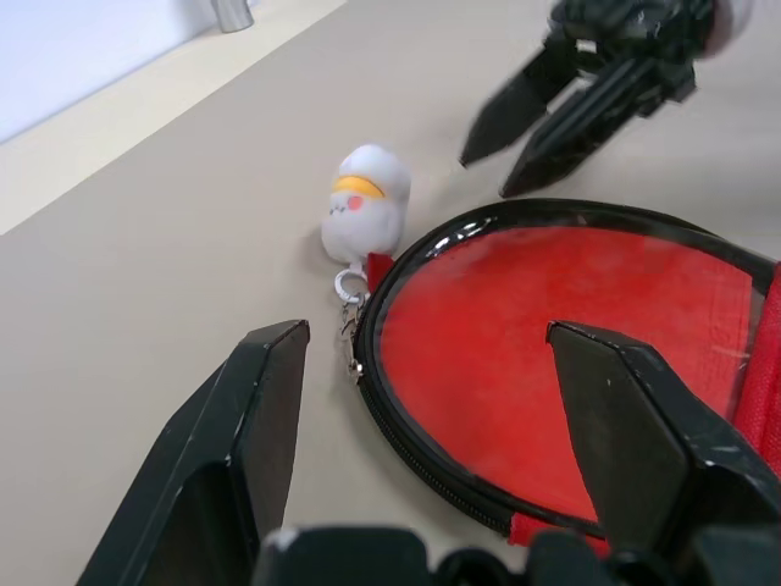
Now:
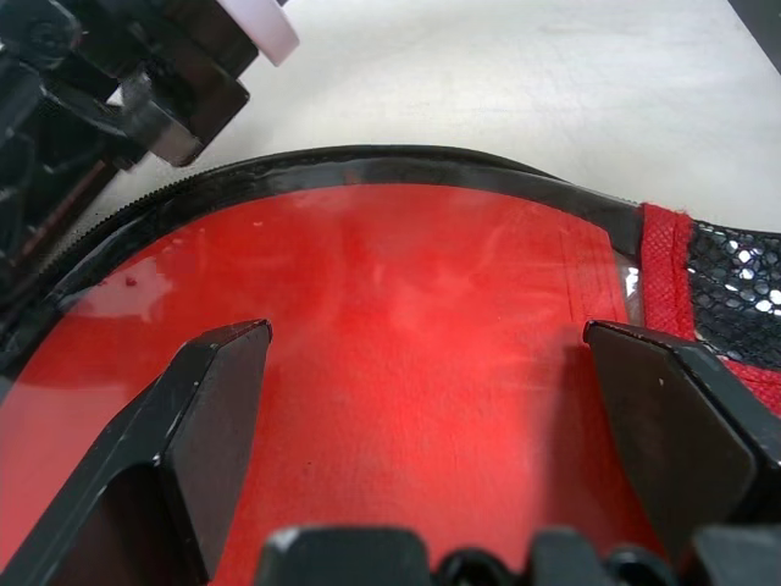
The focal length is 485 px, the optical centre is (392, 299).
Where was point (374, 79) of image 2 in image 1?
[598, 155]
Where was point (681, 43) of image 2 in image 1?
out of view
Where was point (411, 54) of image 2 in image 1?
[629, 139]
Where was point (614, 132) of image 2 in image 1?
out of view
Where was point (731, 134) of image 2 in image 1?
out of view
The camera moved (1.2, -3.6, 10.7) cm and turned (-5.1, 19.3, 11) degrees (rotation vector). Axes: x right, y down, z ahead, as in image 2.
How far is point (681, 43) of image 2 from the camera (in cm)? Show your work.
In image 1: out of view, so can't triangulate
Depth by eye ≈ 22.2 cm
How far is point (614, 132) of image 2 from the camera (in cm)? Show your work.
In image 1: out of view, so can't triangulate
Depth by eye ≈ 18.6 cm
